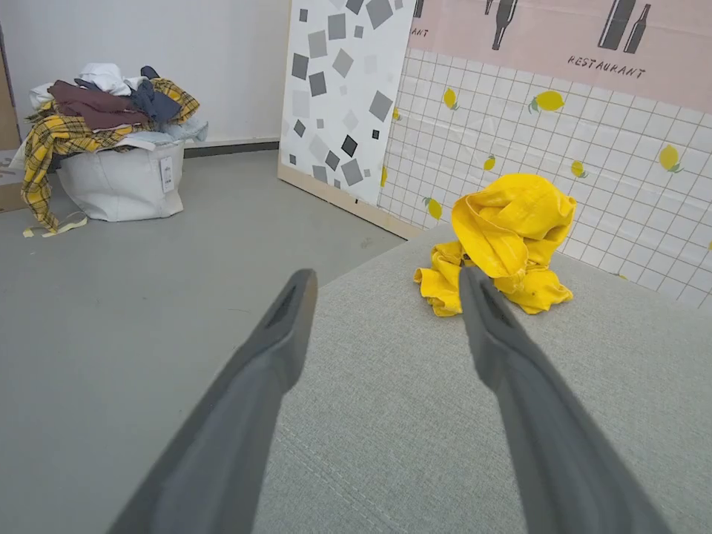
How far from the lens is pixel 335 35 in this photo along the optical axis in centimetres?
119.7

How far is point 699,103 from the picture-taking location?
2.328ft

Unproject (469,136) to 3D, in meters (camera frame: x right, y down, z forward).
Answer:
(0.341, -0.388, 1.041)

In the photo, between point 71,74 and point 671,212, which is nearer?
point 671,212

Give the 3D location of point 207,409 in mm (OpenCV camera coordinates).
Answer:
(-27, 26, 69)

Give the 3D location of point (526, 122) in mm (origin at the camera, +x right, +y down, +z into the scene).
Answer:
(465, -394, 935)

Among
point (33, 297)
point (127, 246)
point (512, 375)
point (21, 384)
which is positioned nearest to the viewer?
point (512, 375)

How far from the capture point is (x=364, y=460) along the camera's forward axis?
0.250 meters

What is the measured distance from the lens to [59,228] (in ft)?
3.633

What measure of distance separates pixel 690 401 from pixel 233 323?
2.657ft

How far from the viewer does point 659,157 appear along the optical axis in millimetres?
785

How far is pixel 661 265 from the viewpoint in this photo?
0.852 metres

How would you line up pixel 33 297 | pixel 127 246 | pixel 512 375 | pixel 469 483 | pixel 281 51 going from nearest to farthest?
pixel 512 375, pixel 469 483, pixel 33 297, pixel 127 246, pixel 281 51

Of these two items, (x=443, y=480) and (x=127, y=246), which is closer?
(x=443, y=480)

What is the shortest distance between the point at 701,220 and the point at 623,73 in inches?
15.37

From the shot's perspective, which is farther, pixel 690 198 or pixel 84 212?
pixel 84 212

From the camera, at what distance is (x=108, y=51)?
4.209 ft

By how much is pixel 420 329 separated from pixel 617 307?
254mm

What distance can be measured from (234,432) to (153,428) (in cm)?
69.0

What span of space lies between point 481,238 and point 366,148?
979mm

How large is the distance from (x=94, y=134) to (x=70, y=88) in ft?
0.393

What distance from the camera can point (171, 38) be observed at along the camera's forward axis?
139.1cm

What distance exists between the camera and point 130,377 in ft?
2.311
